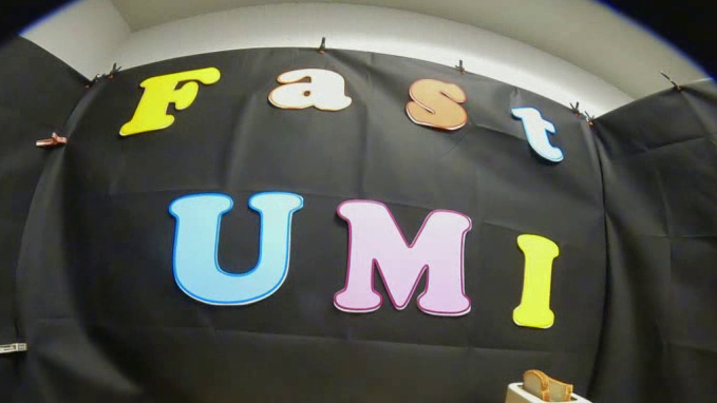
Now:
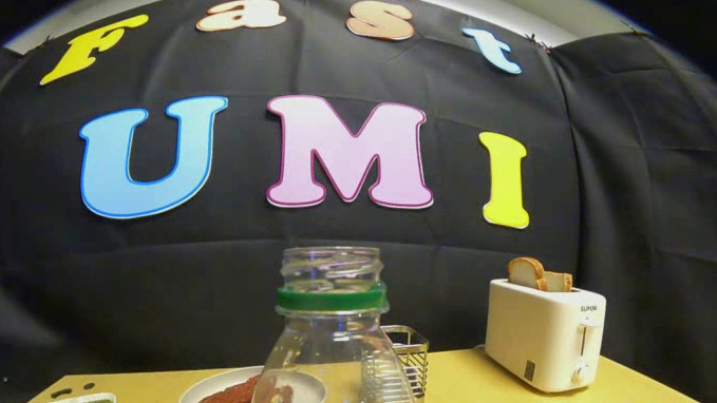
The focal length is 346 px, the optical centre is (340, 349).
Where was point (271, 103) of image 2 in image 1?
[341, 208]
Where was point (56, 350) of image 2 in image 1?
[135, 399]
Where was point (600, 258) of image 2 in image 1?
[617, 348]
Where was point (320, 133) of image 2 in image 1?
[381, 243]
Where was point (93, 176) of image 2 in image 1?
[184, 258]
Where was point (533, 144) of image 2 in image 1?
[566, 241]
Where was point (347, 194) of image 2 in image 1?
[399, 302]
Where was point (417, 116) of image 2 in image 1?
[464, 223]
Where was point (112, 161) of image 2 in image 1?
[202, 247]
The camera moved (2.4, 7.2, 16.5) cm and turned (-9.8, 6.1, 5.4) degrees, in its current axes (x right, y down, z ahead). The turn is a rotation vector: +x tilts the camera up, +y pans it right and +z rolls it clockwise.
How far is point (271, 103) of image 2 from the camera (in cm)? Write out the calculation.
Match in image 1: (341, 208)
Lens distortion: too large to triangulate
Depth by eye ≈ 51.4 cm
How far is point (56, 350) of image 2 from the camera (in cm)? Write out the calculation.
Match in image 1: (135, 399)
Lens distortion: too large to triangulate
Depth by eye ≈ 56.3 cm
